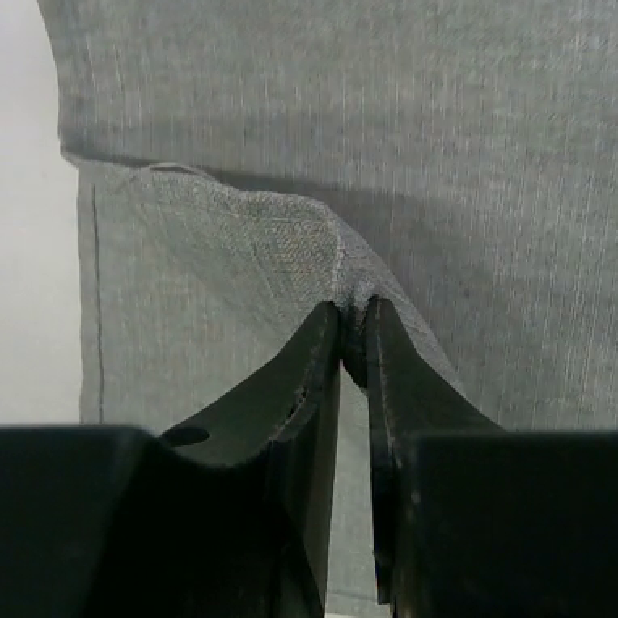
[INFO] TCP to the thin grey cloth napkin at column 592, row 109 along tool axis (centimetres): 6
[INFO] the thin grey cloth napkin horizontal side vs hand: right
